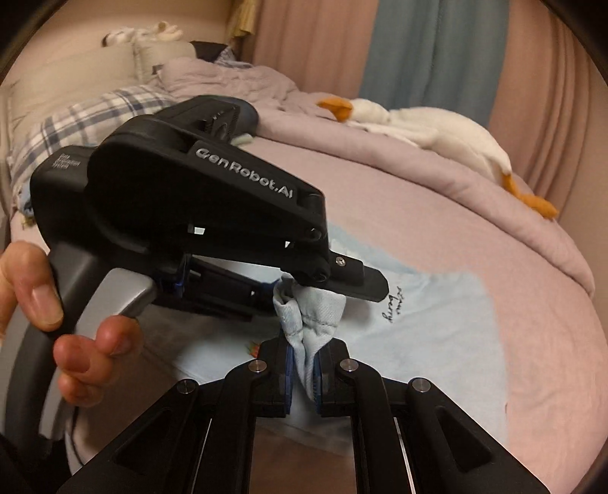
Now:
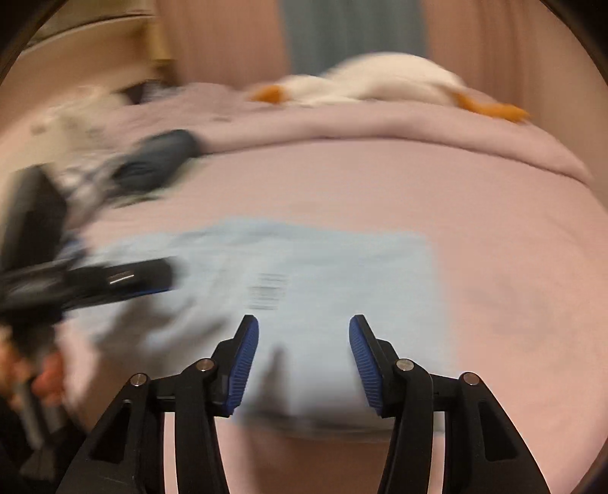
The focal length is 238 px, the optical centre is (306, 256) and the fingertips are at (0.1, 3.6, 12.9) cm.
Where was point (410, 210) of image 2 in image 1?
[449, 261]
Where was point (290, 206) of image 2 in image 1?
[345, 217]
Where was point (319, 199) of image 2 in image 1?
[372, 221]
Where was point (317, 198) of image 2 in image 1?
[370, 220]
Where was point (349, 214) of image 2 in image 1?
[398, 245]
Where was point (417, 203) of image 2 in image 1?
[454, 257]
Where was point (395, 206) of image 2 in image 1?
[437, 253]
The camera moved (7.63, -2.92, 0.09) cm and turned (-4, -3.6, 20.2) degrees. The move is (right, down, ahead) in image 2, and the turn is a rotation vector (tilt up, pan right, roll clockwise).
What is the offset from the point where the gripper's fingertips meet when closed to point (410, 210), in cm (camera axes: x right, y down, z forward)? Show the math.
In image 1: (449, 261)
Lens distortion: too large to triangulate
Depth by eye ≈ 29.4 cm
Right of the camera ≈ 14.0 cm
Down from the camera ≈ -6.1 cm
From the fingertips = (right, down, depth) − fingertips = (14.0, -6.1, 29.4) − (0.1, 3.6, 12.9) = (13.9, -9.7, 16.5) cm
Between the fingers? no
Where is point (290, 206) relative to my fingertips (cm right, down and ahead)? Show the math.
In image 1: (345, 217)
Lens distortion: small
Without the rotation = (345, 217) rotated by (4, 3.6, -20.2) degrees = (342, 185)
Disparity in x = 342 − 290 = 52 px
Pixels from centre = 342 − 306 = 36 px
Depth = (focal length × move right − pixels from centre × move ahead) / disparity = (238 × 7.63 − 36 × 0.09) / 52 = (1815.94 − 3.24) / 52 = 1812.7 / 52 = 34.9 cm
Right of the camera ≈ -2.4 cm
Down from the camera ≈ -7.5 cm
From the fingertips = (right, down, depth) − fingertips = (-2.4, -7.5, 34.9) − (0.1, 3.6, 12.9) = (-2.5, -11.1, 22.0) cm
Between the fingers? no
